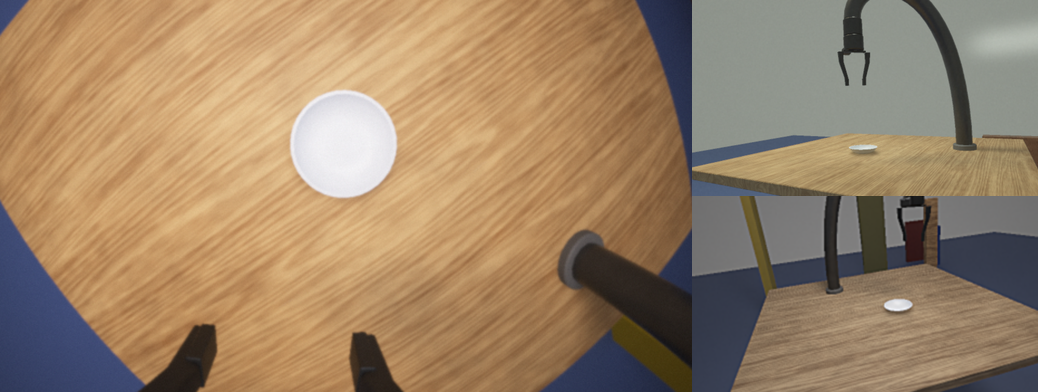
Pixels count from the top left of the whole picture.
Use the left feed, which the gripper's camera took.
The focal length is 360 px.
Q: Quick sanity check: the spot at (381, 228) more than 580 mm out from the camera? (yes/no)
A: no
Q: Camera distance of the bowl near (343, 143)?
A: 38.0 cm
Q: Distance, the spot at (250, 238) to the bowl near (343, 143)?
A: 14.9 cm
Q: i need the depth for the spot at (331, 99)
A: 35.6 cm
